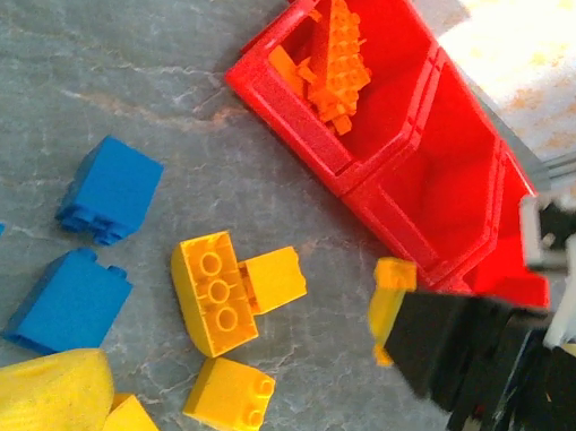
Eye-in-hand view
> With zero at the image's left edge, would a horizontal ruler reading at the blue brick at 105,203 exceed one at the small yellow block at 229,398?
no
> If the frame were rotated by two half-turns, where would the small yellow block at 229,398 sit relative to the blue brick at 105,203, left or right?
right
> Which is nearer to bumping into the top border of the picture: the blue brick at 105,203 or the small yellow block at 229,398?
the blue brick
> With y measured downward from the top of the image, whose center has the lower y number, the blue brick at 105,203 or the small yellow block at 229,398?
the blue brick
